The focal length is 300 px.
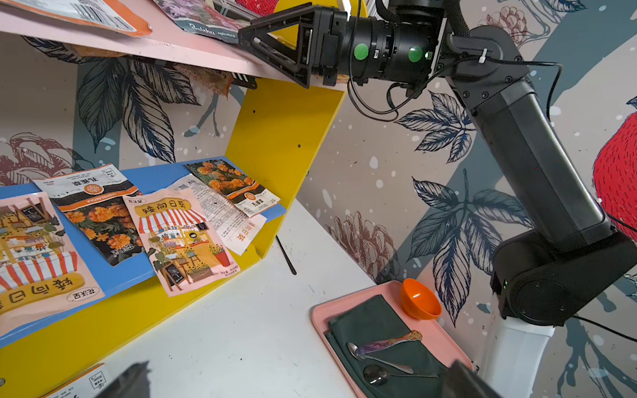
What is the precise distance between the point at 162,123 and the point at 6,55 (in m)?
0.272

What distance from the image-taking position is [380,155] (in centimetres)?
90.2

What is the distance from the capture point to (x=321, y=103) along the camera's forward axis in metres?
0.557

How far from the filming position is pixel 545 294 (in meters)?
0.327

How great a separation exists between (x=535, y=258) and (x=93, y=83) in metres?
0.729

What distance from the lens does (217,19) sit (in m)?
0.345

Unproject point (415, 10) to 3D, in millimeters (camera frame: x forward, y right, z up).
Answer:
(319, 98, 182)

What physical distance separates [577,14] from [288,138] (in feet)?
1.986

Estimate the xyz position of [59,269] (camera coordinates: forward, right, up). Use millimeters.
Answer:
(307, -284, -72)

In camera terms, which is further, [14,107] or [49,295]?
[14,107]

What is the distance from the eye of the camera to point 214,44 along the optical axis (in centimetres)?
29.1

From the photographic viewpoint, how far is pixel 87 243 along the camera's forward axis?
0.351 m

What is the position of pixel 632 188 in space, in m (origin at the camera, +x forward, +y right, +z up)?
(0.604, 0.582, 0.017)

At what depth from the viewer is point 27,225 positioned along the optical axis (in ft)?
1.081

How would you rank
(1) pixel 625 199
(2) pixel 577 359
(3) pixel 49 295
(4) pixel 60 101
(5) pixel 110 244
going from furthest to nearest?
(2) pixel 577 359 > (1) pixel 625 199 > (4) pixel 60 101 > (5) pixel 110 244 > (3) pixel 49 295

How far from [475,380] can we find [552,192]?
30.9 cm

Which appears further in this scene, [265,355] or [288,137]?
[288,137]

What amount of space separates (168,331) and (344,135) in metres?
0.715

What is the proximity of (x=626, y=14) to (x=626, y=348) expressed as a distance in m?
0.588

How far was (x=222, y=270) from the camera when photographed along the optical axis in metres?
0.426

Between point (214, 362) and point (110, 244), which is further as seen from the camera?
point (214, 362)

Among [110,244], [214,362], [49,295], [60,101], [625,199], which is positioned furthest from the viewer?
[625,199]

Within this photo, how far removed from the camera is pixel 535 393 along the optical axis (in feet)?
2.363
